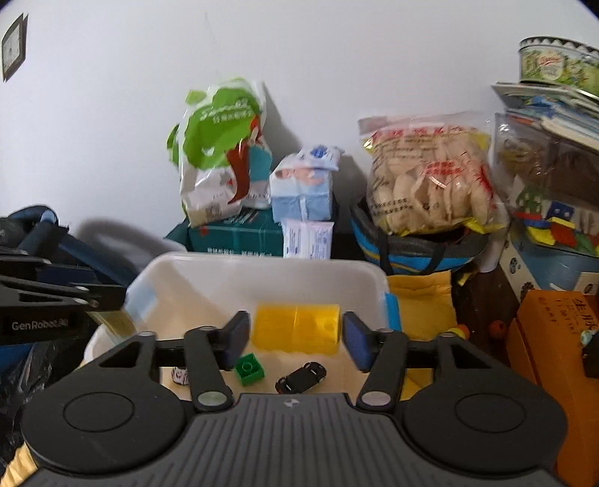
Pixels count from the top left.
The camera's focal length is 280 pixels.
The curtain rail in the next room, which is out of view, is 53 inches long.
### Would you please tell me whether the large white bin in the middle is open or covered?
Open at the top

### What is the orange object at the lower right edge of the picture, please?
It looks like an orange cardboard box.

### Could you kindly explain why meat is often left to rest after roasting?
Resting lets the juices settle back through the meat, so fewer run out when it is carved.

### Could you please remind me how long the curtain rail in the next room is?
53 inches

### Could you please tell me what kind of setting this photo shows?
It shows a cluttered indoor space with bags and boxes piled up against a plain, pale wall.

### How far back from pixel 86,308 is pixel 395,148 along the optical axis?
Roughly 329mm

